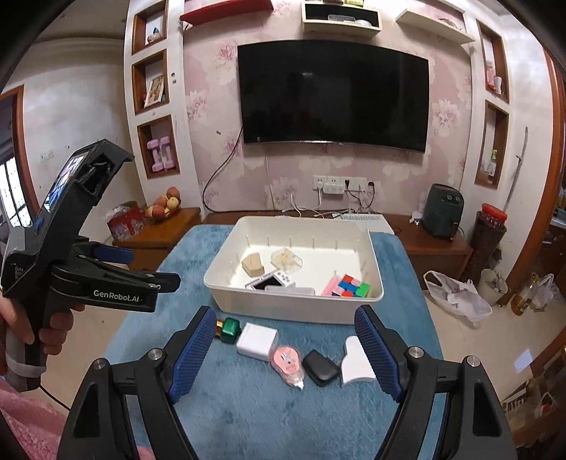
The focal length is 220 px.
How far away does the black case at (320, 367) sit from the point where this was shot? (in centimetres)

28.5 centimetres.

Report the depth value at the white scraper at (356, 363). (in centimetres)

28.8 centimetres.

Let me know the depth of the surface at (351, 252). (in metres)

0.529 metres.

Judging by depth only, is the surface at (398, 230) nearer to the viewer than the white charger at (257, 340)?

No.

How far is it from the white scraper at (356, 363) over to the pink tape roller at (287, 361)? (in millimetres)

104 millimetres.

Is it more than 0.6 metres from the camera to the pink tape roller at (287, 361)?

No.

